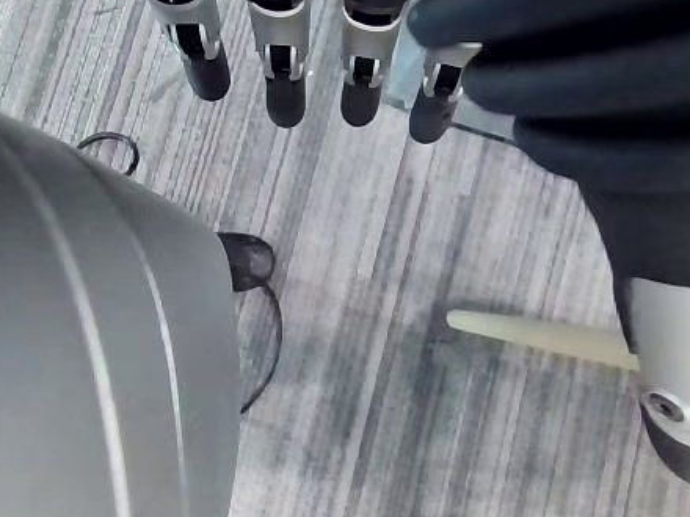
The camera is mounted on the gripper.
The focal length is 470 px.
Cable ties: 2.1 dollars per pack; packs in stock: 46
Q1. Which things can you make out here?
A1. I can see robot fingers, a large grey object, a pale stick-like piece, a thin dark cord or loop, and a streaky grey surface.

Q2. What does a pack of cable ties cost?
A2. A pack of cable ties costs 2.1 dollars.

Q3. Point 79,33 or point 662,442: which one is farther away from the camera?
A3. Point 79,33.

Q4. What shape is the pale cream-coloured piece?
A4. It is long and thin, with a rounded end that narrows to a blunt tip.

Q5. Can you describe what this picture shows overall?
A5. A robot hand with dark-tipped fingers reaches in from the top and right over a grey, streaky surface. A big smooth grey object with light curved lines fills the left side, and a pale, tapering stick-like piece lies toward the right.

Q6. depth of the floor near 413,453
No need to be exact.
A6. 55 centimetres.

Q7. Now find how far point 2,220 is from the floor near 413,453. No need to be exact.
A7. 55 centimetres.

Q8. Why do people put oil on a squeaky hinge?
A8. Oil reduces the friction between the moving parts, so the hinge turns smoothly and quietly.

